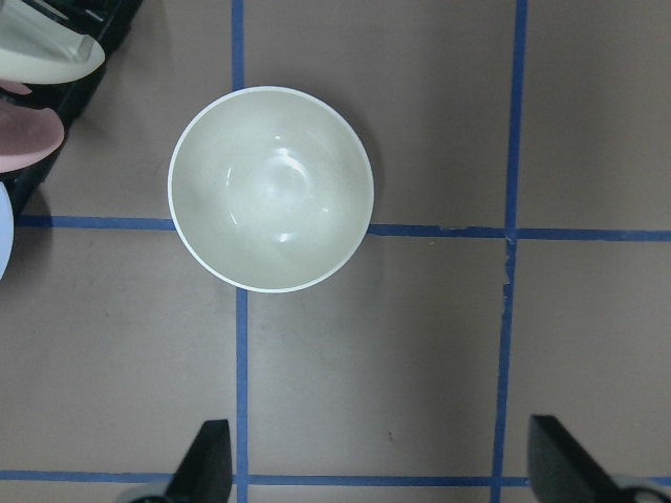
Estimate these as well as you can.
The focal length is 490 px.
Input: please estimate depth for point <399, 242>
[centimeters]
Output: 43.6 centimeters
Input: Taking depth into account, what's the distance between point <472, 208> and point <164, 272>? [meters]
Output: 0.281 meters
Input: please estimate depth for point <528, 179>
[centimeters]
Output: 43.0 centimeters
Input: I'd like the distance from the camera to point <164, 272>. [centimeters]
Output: 43.5 centimeters
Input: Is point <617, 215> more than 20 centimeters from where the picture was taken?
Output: Yes
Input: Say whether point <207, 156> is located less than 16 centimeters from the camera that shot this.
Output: No
